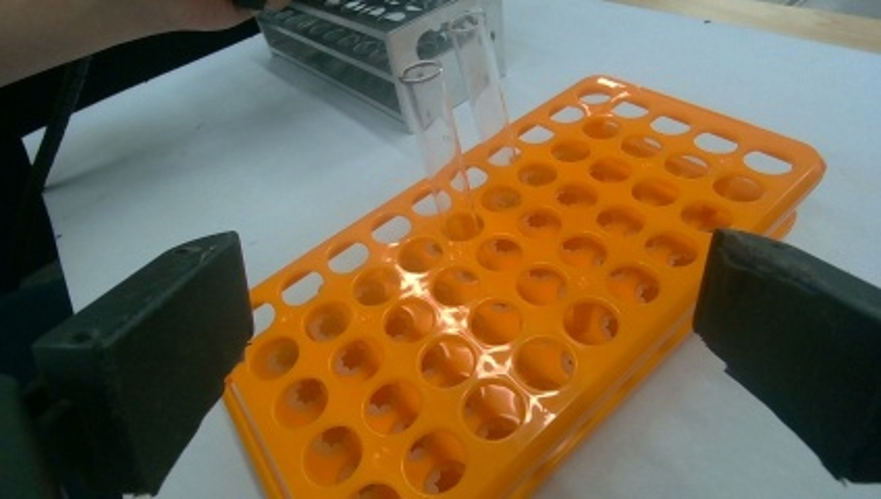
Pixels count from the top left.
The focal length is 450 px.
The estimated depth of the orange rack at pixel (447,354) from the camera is 15.6cm.
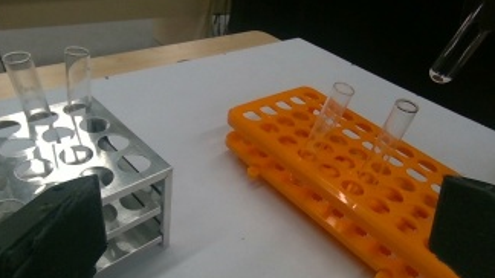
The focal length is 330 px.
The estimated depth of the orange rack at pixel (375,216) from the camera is 23.0cm.
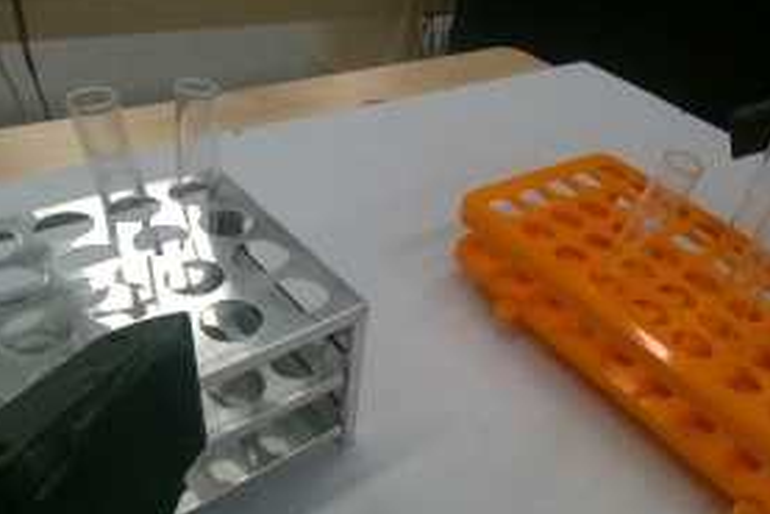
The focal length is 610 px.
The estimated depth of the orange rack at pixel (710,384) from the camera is 23.0cm.
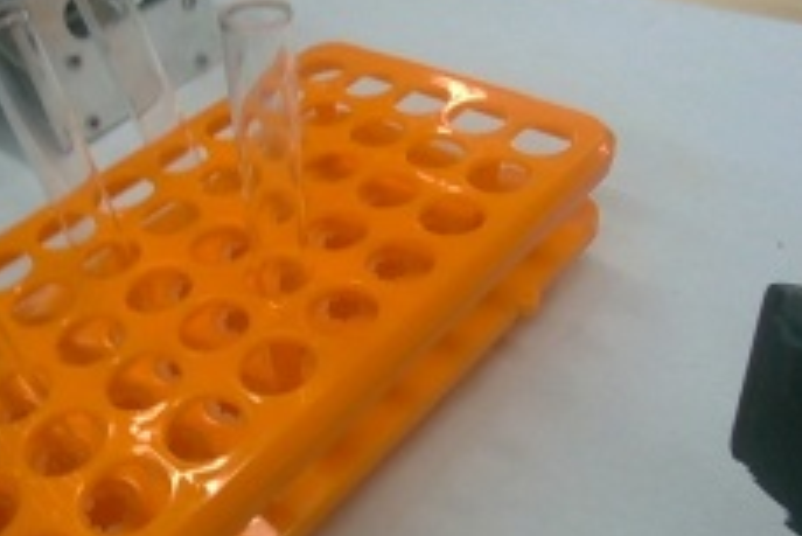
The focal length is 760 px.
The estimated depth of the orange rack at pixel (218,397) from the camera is 17.2cm.
